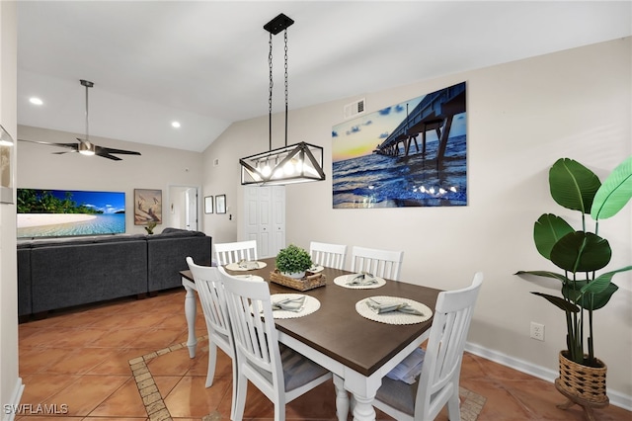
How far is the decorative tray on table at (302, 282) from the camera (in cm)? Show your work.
Edge pixels: (269, 279), (326, 282)
Real size ≈ 38.6 cm
Size in pixels = √((326 - 269)² + (282 - 279)²) = 57 px
Focal length ≈ 250 px
Depth = focal length × real size / size in pixels = 250 × 38.6 / 57 = 169.3 cm
